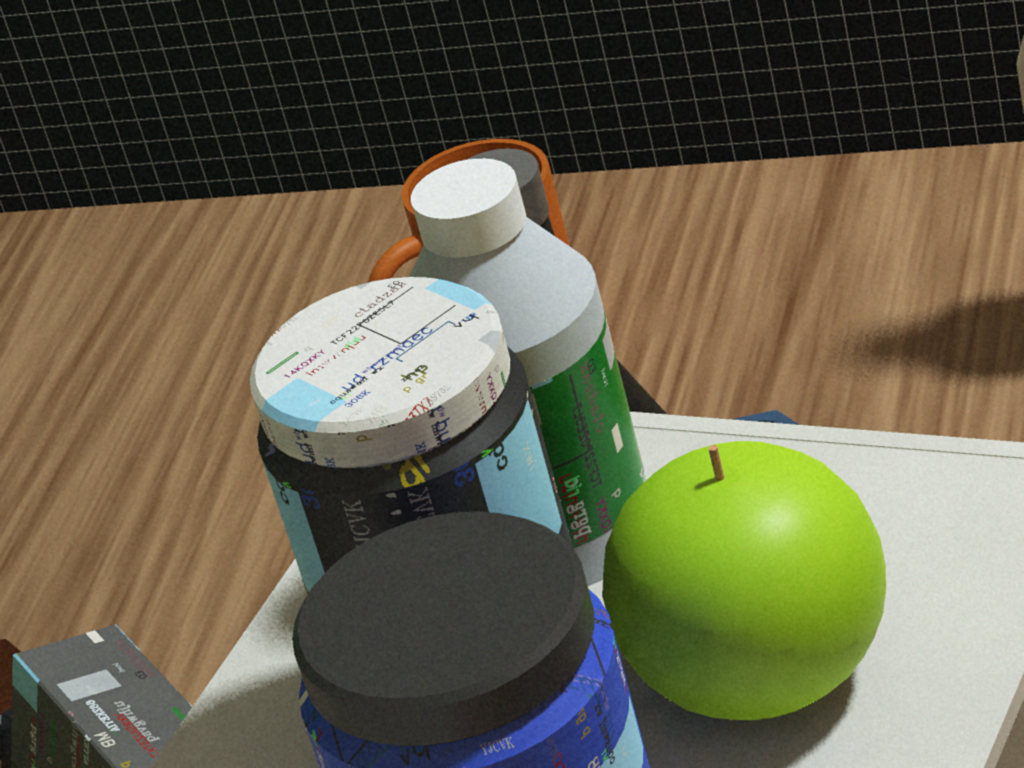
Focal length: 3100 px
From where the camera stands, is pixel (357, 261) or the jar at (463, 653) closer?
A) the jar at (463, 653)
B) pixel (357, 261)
A
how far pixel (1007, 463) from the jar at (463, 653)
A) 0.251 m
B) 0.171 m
A
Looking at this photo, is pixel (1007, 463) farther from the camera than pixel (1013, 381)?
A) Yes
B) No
B
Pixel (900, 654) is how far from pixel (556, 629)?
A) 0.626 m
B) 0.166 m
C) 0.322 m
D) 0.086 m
B
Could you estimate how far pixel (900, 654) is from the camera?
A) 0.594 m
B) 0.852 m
B
